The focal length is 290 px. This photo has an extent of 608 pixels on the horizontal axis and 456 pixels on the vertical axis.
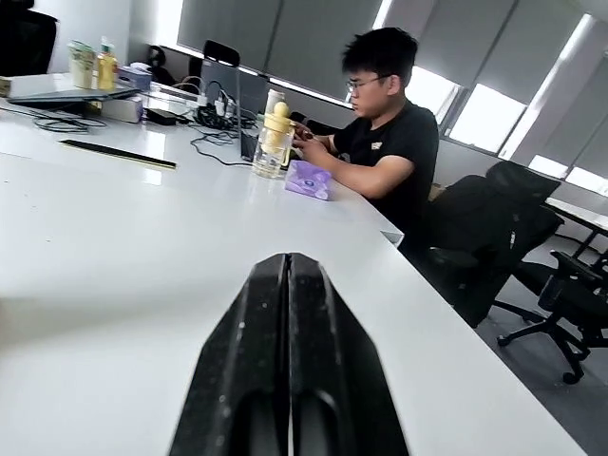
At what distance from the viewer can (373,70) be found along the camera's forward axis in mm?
906

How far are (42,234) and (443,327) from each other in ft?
1.708

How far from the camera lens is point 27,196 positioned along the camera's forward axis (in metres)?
0.390

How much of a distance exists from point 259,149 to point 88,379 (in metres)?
0.654

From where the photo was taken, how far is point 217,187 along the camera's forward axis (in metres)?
0.617

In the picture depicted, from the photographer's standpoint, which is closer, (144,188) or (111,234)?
(111,234)

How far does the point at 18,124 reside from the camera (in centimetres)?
59.6

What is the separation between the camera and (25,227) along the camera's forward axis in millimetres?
336

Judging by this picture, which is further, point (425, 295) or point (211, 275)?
point (425, 295)

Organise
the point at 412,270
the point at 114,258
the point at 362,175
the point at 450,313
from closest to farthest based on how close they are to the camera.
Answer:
the point at 114,258 → the point at 450,313 → the point at 412,270 → the point at 362,175

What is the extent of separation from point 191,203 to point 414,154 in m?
0.716

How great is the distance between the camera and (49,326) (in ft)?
0.785

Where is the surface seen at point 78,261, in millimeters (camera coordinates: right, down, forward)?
(-236, 19, 315)

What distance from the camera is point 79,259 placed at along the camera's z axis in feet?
1.039

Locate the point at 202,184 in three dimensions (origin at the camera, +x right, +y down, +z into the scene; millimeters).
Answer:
(-195, -124, 605)

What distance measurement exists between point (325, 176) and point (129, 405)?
0.652 metres

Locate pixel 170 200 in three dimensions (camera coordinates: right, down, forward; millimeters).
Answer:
(-216, -74, 499)

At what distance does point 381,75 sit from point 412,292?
75.4 cm

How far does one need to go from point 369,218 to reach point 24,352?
26.40 inches

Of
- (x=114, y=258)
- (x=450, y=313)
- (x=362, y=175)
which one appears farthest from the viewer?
(x=362, y=175)

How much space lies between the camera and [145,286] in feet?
1.020

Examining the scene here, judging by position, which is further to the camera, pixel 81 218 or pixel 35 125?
pixel 35 125

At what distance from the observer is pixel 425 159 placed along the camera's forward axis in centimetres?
92.1
